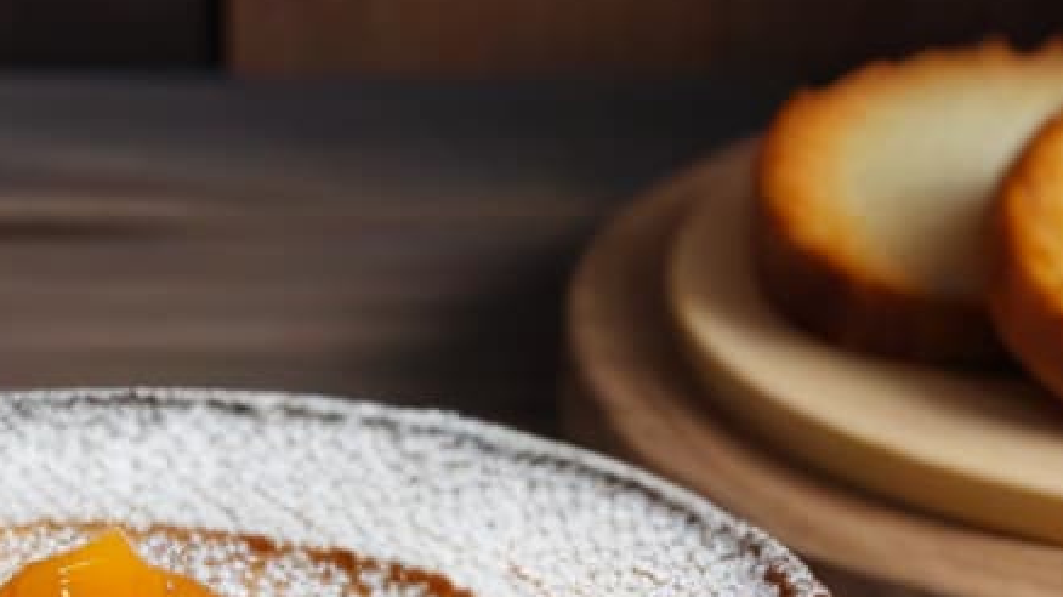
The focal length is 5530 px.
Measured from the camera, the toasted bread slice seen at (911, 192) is 84.5cm away.
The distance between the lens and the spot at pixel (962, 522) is 77.5cm.
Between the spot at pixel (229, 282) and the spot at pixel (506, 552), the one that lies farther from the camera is the spot at pixel (229, 282).
